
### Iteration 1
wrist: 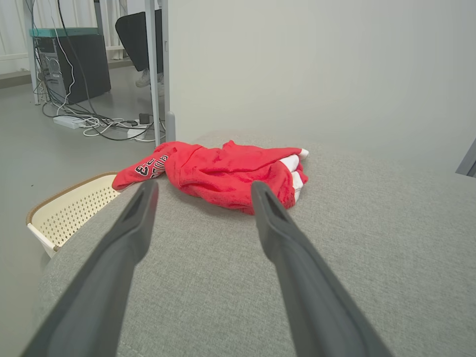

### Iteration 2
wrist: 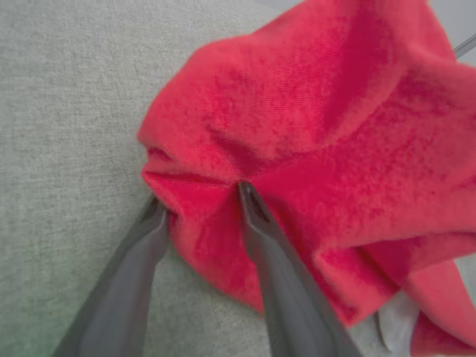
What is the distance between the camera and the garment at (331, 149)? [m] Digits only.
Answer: 0.092
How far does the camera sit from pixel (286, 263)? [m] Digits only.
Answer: 0.071
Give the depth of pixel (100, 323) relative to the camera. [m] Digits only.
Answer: 0.053
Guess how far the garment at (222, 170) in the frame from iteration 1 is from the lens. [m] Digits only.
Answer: 0.314
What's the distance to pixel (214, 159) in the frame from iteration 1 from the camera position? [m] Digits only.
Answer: 0.323
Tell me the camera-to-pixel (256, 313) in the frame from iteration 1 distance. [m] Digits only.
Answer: 0.210
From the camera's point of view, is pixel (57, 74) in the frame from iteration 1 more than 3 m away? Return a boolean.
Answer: false
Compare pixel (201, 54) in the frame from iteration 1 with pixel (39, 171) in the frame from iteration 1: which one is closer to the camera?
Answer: pixel (201, 54) in the frame from iteration 1
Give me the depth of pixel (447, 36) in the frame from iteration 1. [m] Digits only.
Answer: 0.584
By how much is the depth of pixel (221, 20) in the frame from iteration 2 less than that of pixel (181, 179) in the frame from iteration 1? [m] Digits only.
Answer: 0.097
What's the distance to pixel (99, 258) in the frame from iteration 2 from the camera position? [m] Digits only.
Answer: 0.086
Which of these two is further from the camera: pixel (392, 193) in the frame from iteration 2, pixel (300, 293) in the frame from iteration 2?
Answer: pixel (392, 193) in the frame from iteration 2
